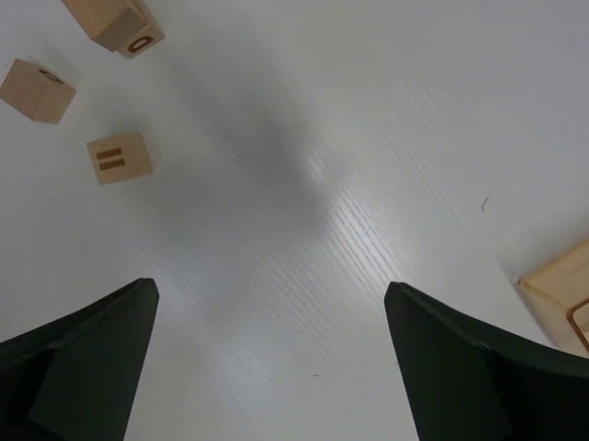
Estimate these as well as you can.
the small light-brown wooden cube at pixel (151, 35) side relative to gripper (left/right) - left
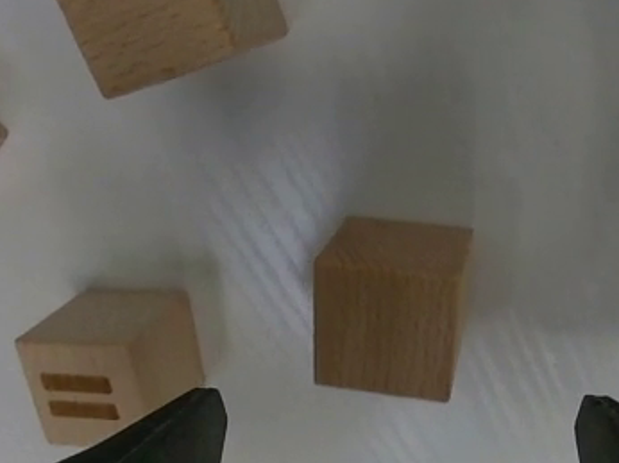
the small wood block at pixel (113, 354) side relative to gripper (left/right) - left
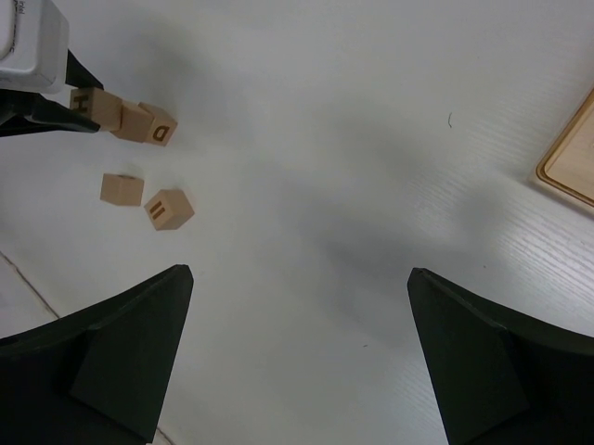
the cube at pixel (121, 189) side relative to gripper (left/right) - left
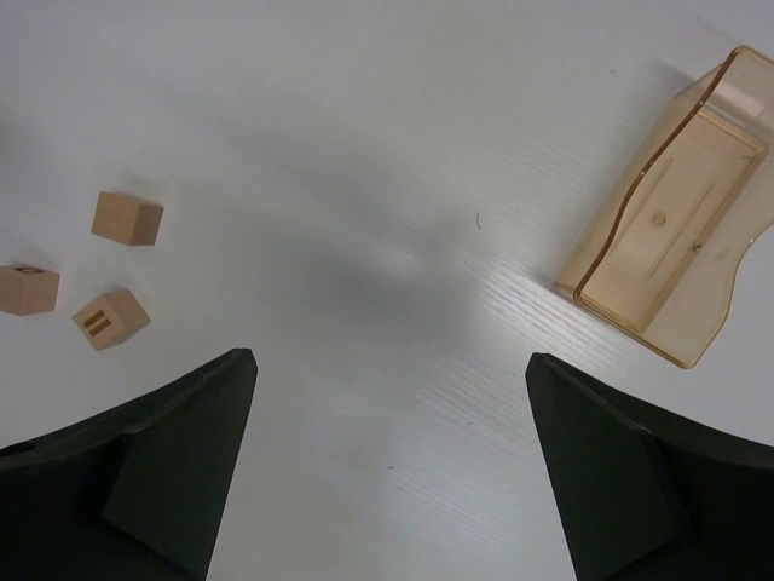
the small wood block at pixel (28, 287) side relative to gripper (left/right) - left
